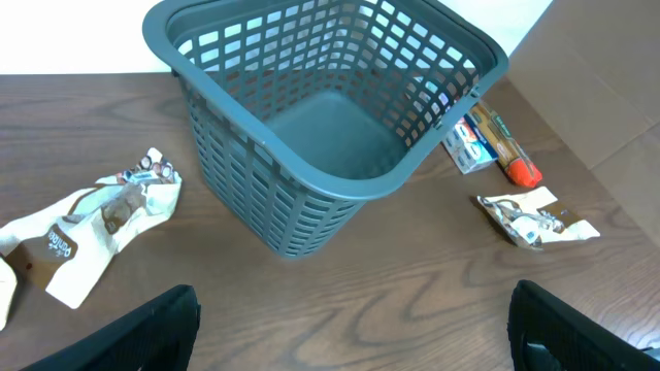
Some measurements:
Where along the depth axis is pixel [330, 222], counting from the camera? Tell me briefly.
Roughly 0.367 m from the viewpoint.
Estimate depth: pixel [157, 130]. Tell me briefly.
Maybe 0.576 m.
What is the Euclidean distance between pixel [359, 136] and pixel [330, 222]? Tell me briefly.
Just about 0.342 m.
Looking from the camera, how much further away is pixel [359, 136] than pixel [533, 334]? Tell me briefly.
About 0.592 m further away.
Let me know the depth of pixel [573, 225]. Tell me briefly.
It's 0.674 m away.
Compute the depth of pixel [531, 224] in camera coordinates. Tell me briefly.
Estimated at 0.630 m.
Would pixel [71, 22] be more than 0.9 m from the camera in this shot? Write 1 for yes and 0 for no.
0
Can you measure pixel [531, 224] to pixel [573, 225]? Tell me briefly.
About 0.121 m.
